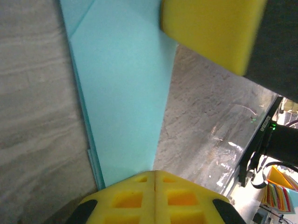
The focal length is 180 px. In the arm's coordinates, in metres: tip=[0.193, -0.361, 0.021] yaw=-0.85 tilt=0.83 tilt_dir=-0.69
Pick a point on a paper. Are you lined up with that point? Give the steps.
Paper: at (121, 93)
Going straight down, the gripper lands at: (142, 174)
Gap right in the image: about -0.012 m
Gap up in the image: about 0.047 m
Image right, in the arm's axes = (cos(yaw), sin(yaw)) = (cos(-0.85), sin(-0.85)) = (0.660, -0.751)
Image up, in the arm's axes = (-sin(yaw), cos(yaw)) = (0.751, 0.660)
Move = gap right * image right + gap up * image up = -0.012 * (0.660, -0.751) + 0.047 * (0.751, 0.660) = (0.027, 0.040) m
New position = tip + move = (0.193, -0.361) + (0.027, 0.040) = (0.220, -0.321) m
Distance to move = sqrt(0.027^2 + 0.040^2) = 0.048 m
Lined up (within 0.02 m)? 0.048 >= 0.02, so no
